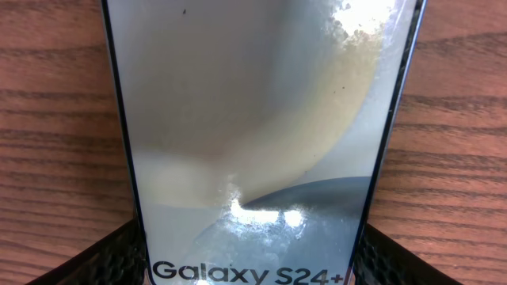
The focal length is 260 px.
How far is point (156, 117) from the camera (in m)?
0.07
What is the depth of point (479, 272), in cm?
10.5
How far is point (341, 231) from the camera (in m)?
0.08
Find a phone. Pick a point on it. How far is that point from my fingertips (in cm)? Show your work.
Where the fingertips would meet: at (251, 234), depth ~ 9.5 cm
Phone: at (259, 81), depth ~ 6.4 cm
Forward = object depth - fingertip depth = 6.4 - 9.5 = -3.1 cm
Right of the fingertips ~ 0.2 cm
Down from the fingertips ~ -4.9 cm
Distance = sqrt(forward**2 + right**2 + down**2) = sqrt((-3.1)**2 + 0.2**2 + (-4.9)**2) = 5.8 cm
